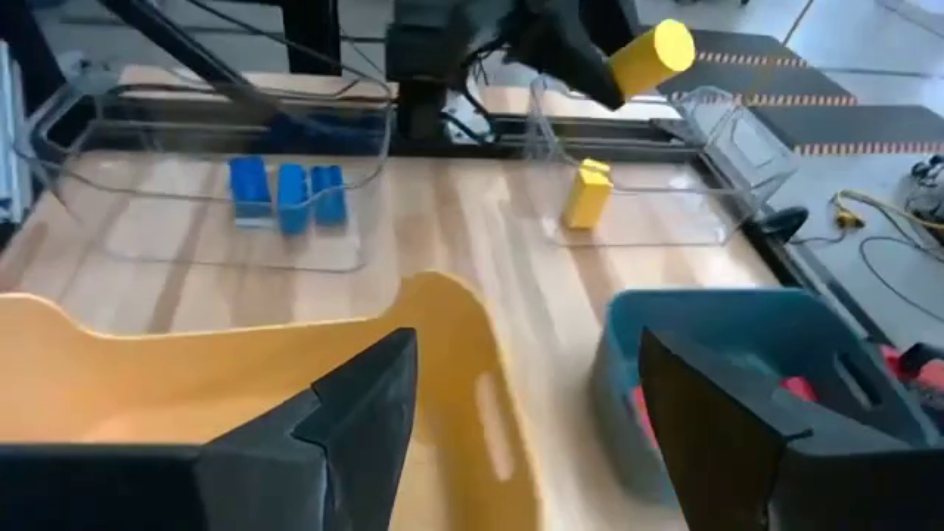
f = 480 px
I'm wondering whether the round yellow block @ <657, 56> is less wide than 4 centimeters.
=> yes
Ranking the blue block @ <329, 207> and the yellow tray by distance from the camera, which comes out farther?
=> Looks like the blue block.
